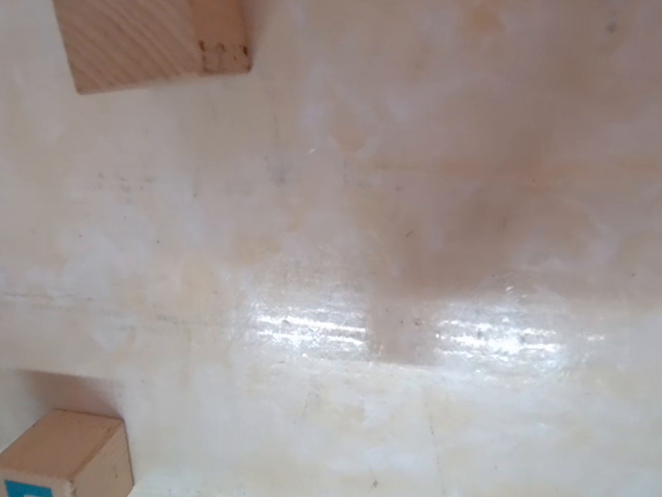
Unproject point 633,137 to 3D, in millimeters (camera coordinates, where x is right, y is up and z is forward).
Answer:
(70, 23, 124)

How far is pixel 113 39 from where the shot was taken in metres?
0.110

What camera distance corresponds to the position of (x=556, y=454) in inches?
5.83

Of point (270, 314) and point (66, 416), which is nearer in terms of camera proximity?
point (270, 314)

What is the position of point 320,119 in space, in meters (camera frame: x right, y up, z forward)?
(-0.003, 0.030, 0.136)

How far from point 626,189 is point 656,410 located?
2.33 inches

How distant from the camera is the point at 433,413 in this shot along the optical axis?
5.99 inches

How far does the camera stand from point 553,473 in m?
0.150

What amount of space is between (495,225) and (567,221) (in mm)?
17

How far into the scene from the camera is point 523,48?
0.405ft

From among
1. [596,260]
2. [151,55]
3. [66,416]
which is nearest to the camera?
[151,55]

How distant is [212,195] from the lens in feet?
0.483

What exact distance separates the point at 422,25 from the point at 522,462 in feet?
0.383

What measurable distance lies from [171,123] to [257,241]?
0.037 metres

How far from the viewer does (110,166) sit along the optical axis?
0.494 ft

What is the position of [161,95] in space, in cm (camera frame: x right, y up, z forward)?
(-4.5, 3.7, 14.2)

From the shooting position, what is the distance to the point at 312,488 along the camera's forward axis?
16.8 centimetres

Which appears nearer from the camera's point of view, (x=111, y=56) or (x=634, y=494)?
(x=111, y=56)

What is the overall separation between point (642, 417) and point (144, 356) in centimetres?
15.0

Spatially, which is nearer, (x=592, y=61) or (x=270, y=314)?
(x=592, y=61)

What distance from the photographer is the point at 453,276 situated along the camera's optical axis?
5.52 inches

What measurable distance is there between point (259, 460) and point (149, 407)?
0.041m

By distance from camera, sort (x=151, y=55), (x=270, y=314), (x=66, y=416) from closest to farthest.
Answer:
(x=151, y=55), (x=270, y=314), (x=66, y=416)
